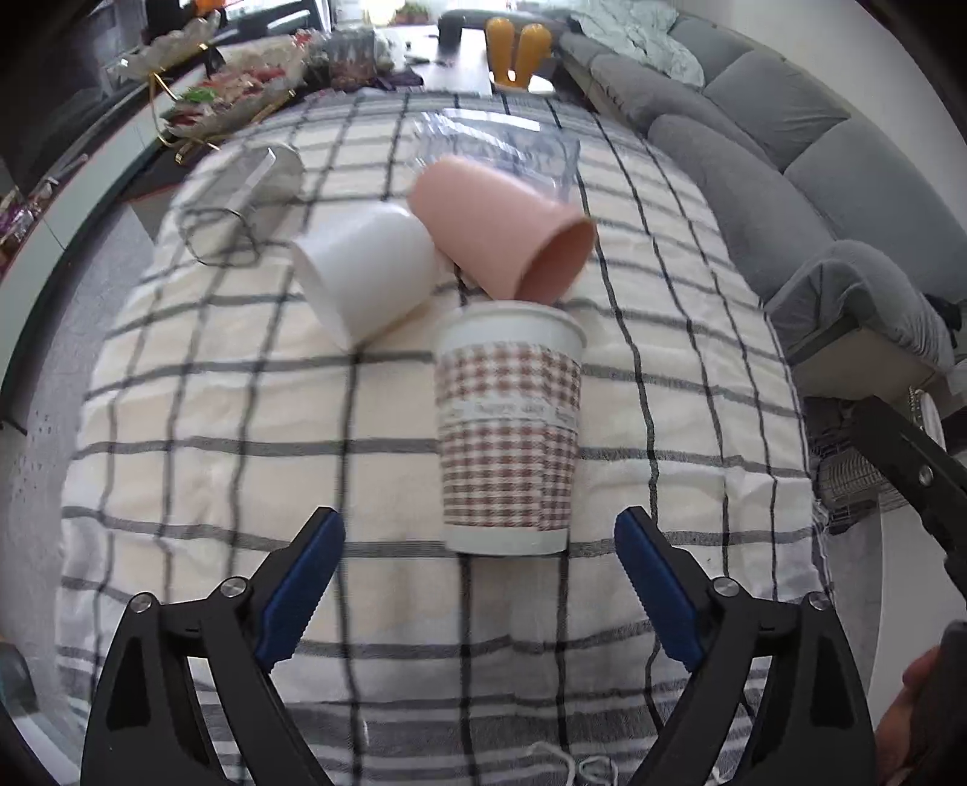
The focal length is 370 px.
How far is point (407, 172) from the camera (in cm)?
27.2
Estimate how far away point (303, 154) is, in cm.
27.2
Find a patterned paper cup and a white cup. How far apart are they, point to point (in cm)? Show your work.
Patterned paper cup: at (508, 358), depth ≈ 13.7 cm
White cup: at (367, 266), depth ≈ 15.8 cm
Offset across the image ≈ 7.9 cm
Depth offset = 15.8 − 13.7 = 2.1 cm
Total distance = √(offset across the image² + depth offset²) = √(7.9² + 2.1²) = 8.2 cm
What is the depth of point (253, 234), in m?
0.223
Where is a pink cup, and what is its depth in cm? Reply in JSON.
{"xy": [525, 243], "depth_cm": 16.8}
